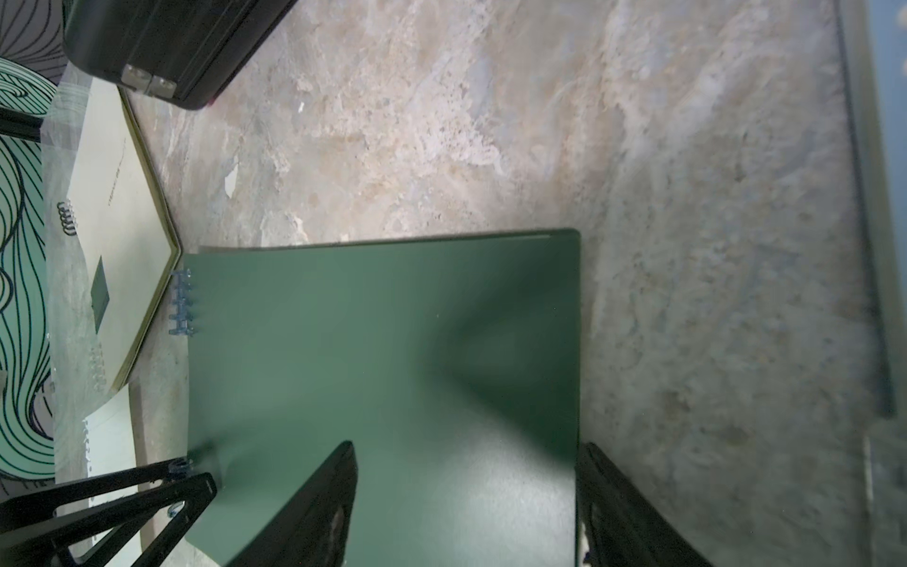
With x increasing toward the image's left edge, which of the dark green notebook at 407,349 or the beige CAMP notebook at 118,207 has the smaller x?

the dark green notebook

If the photo were cut along a vertical line running between the dark green notebook at 407,349 and the beige CAMP notebook at 118,207, which piece would hold the beige CAMP notebook at 118,207, the left or right one?

left

If a portrait-mode effect kept the foreground crisp and blurred the background, which of the dark green notebook at 407,349 or the beige CAMP notebook at 118,207 would end up sharper?

the dark green notebook

Raising the minimum range of a depth filter until one of the dark green notebook at 407,349 or the beige CAMP notebook at 118,207 is dropped, which goes first?

the dark green notebook

